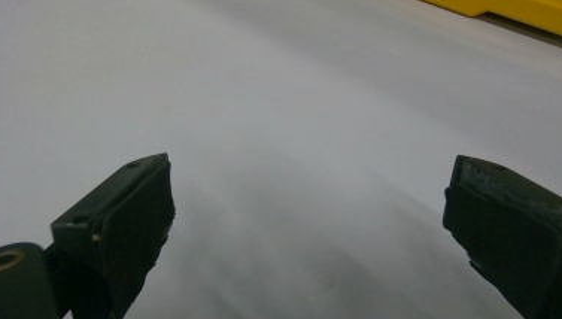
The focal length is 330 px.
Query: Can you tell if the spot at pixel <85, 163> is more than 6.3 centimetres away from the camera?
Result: yes
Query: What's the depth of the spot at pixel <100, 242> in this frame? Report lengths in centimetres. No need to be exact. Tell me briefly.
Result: In camera coordinates, the spot at pixel <100, 242> has a depth of 6 centimetres.
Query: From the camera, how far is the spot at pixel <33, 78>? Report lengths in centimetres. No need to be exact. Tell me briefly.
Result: The spot at pixel <33, 78> sits 17 centimetres from the camera.
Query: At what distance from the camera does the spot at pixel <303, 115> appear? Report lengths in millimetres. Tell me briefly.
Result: In this image, the depth of the spot at pixel <303, 115> is roughly 168 millimetres.
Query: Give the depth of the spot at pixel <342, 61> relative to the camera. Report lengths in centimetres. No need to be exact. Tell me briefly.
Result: The spot at pixel <342, 61> sits 20 centimetres from the camera.
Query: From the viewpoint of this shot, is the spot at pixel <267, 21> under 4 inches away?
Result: no
